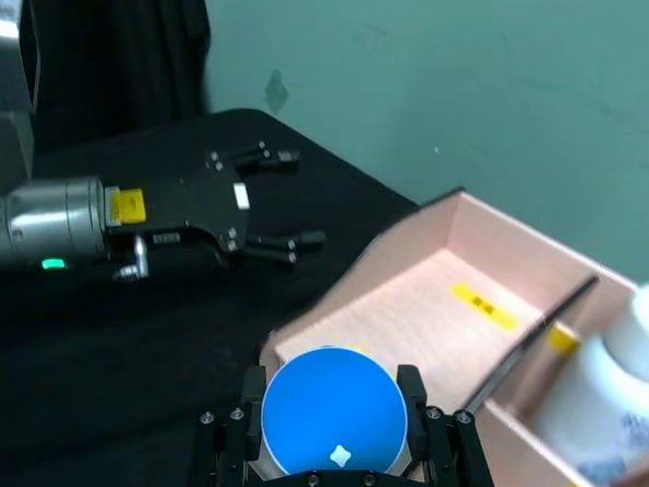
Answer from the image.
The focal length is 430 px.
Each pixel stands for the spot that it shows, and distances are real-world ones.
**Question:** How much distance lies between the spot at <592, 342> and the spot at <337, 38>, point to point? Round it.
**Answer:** about 51 cm

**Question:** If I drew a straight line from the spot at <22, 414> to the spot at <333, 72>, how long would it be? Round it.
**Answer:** about 53 cm

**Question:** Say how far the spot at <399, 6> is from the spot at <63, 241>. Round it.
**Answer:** about 42 cm

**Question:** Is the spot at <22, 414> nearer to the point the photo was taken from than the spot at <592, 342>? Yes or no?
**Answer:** no

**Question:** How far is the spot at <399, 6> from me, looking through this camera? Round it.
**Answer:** about 48 cm

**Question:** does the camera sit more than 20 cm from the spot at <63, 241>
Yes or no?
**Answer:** yes

